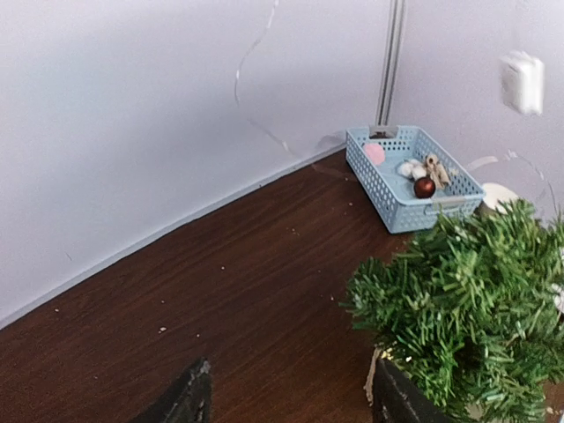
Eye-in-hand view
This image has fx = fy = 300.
- How deep is the pale-blue perforated plastic basket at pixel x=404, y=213 relative to the fingertips, in the gripper's pointing direction (millimeters)?
= 383
- gripper to the pale-blue perforated plastic basket: go left or go right?
= right
